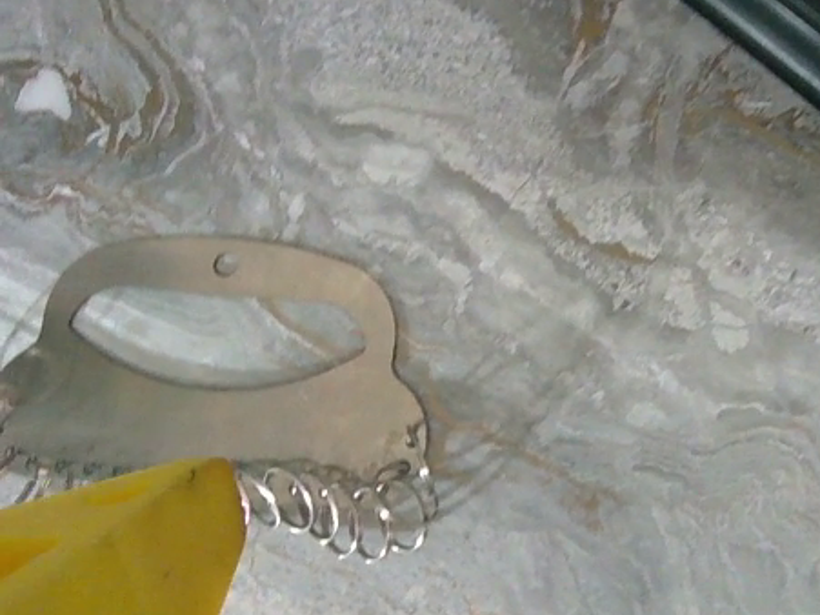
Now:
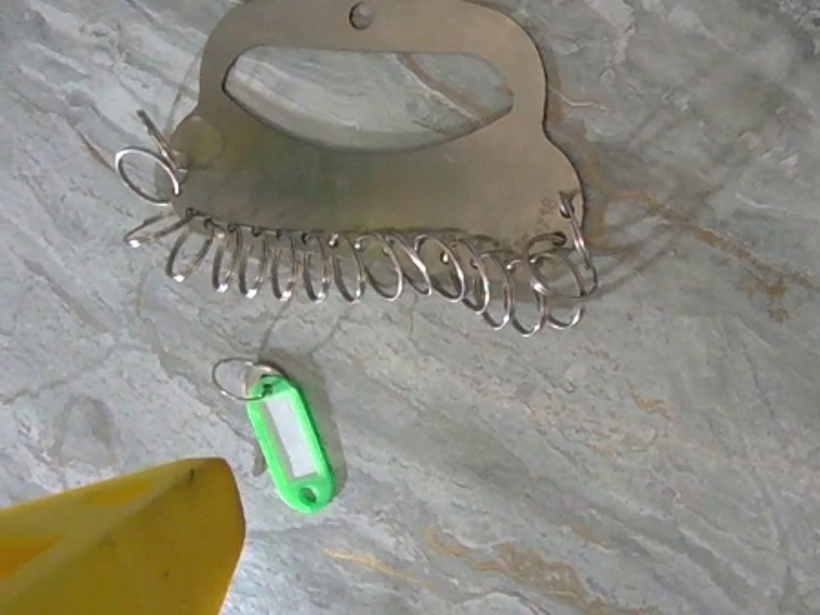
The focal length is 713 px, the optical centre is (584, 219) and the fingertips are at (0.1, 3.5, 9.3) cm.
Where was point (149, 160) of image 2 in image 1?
out of view
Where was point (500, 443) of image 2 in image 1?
out of view
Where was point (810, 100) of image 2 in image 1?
[611, 346]
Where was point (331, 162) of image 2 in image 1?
[181, 398]
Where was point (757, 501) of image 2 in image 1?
out of view
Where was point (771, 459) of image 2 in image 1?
out of view
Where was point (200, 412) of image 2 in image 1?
out of view
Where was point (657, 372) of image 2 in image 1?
[491, 586]
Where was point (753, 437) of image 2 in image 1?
out of view
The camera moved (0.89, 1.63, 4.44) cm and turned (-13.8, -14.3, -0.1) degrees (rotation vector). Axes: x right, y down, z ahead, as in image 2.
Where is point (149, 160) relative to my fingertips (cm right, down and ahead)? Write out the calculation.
Same point in image 1: out of view, so can't triangulate
Depth ≈ 24.8 cm
Right of the camera ≈ -15.3 cm
Down from the camera ≈ -2.1 cm
Offset = (right, down, depth) − fingertips = (-15.3, -2.1, 24.8) − (0.1, 3.5, 9.3) = (-15.4, -5.6, 15.5) cm
Would the fingertips close on that exact spot? no
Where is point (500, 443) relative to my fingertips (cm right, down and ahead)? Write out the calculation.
Same point in image 1: out of view, so can't triangulate
Depth ≈ 21.8 cm
Right of the camera = (x − centre x) × depth / focal length = (500 − 584) × 21.8 / 713 = -2.6 cm
Down from the camera = (y − centre y) × depth / focal length = (443 − 219) × 21.8 / 713 = 6.8 cm
Offset = (right, down, depth) − fingertips = (-2.6, 6.8, 21.8) − (0.1, 3.5, 9.3) = (-2.7, 3.3, 12.5) cm
Would the fingertips close on that exact spot? no
